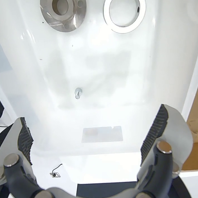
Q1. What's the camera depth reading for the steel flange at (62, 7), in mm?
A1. 161 mm

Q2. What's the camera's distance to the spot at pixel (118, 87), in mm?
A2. 236 mm

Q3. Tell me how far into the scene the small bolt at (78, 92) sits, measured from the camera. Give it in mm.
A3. 225 mm

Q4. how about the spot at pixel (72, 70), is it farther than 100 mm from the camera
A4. Yep

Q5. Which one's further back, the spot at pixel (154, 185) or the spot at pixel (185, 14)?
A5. The spot at pixel (185, 14)

